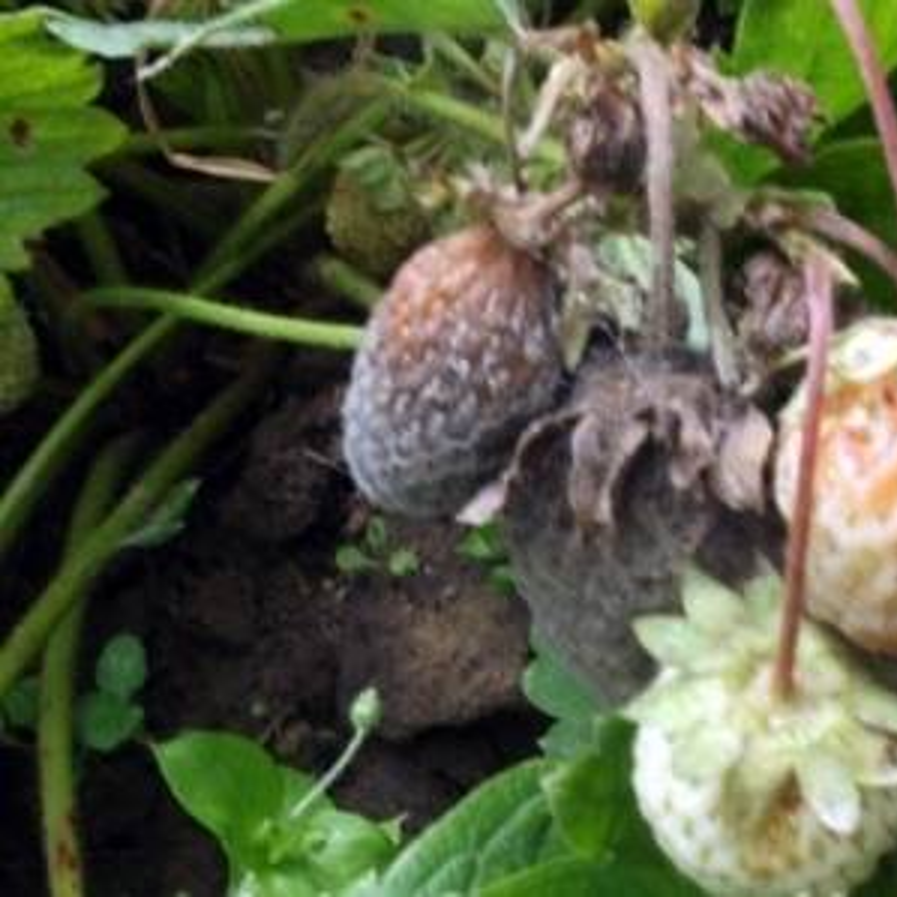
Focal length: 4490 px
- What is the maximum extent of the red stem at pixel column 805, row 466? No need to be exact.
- roughly 38 mm
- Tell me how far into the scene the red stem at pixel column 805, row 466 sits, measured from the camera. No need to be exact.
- roughly 369 mm
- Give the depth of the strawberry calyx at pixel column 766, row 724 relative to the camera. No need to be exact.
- roughly 378 mm
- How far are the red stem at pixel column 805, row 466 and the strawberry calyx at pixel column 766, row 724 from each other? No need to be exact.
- roughly 24 mm
